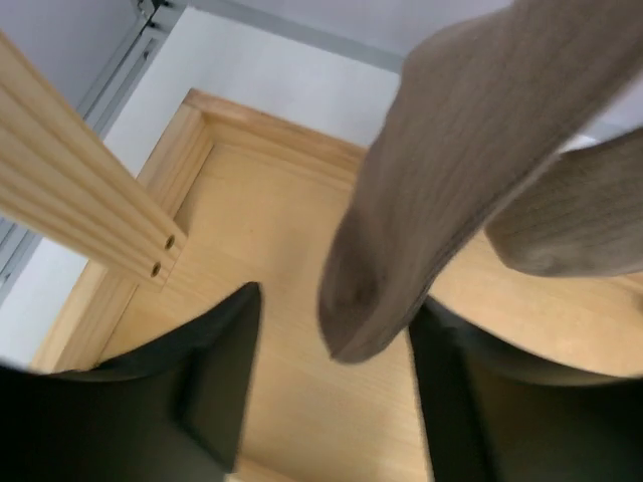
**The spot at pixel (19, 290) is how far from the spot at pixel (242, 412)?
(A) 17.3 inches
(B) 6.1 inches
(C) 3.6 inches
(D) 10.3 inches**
(D)

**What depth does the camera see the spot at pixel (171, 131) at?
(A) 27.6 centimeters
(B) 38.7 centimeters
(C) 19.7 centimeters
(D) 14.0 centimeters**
(A)

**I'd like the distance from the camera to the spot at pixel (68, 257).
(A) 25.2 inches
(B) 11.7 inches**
(B)

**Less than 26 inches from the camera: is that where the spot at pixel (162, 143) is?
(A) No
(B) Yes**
(B)

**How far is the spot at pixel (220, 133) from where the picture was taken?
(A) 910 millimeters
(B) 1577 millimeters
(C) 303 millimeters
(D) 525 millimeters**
(C)

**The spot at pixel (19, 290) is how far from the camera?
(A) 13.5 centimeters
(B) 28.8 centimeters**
(B)

